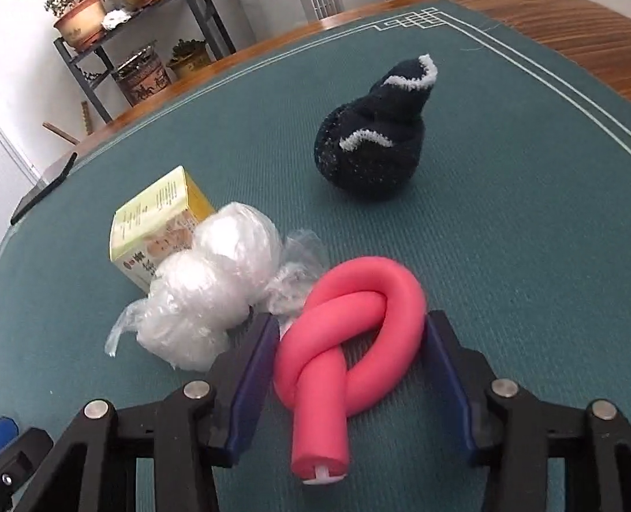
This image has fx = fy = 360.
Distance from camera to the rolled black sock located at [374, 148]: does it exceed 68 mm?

Yes.

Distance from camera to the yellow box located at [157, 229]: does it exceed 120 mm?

Yes.

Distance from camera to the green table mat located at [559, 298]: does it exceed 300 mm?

No.

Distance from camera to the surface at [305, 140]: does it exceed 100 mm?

Yes.

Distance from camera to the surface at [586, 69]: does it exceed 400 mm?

No.

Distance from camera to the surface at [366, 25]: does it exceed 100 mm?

Yes.

